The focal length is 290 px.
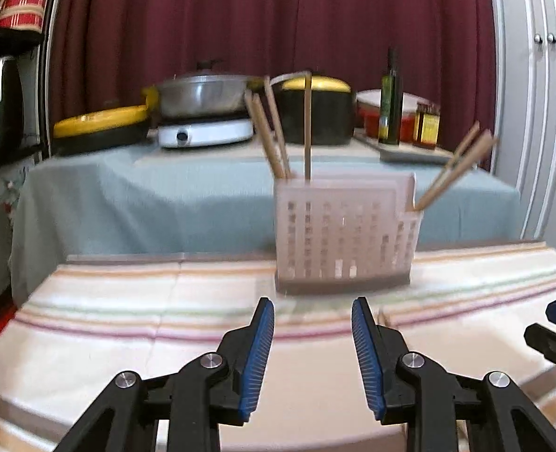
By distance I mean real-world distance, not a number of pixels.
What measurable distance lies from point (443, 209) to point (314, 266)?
399 mm

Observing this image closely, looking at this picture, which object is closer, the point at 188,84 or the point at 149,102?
the point at 188,84

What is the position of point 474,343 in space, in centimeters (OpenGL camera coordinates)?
(21.6, -13.3, -24.8)

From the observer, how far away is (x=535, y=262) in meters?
0.39

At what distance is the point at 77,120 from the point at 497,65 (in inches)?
57.77

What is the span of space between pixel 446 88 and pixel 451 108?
89 millimetres

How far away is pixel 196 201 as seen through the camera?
0.55 metres

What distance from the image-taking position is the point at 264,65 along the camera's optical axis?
0.98 m

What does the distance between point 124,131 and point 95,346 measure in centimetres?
53.9

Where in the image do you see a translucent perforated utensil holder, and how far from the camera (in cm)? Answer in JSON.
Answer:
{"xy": [344, 232], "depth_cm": 32.5}

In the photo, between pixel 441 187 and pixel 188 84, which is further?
pixel 188 84

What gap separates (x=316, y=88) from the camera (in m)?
0.62

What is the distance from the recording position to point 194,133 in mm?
604

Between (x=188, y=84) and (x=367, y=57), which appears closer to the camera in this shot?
(x=188, y=84)

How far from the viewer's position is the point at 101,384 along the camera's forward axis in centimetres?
21.6

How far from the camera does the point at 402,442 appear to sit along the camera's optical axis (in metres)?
0.16

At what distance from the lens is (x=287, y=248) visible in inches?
13.23

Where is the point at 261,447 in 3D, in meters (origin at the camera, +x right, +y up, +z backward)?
(-0.019, -0.168, -0.173)
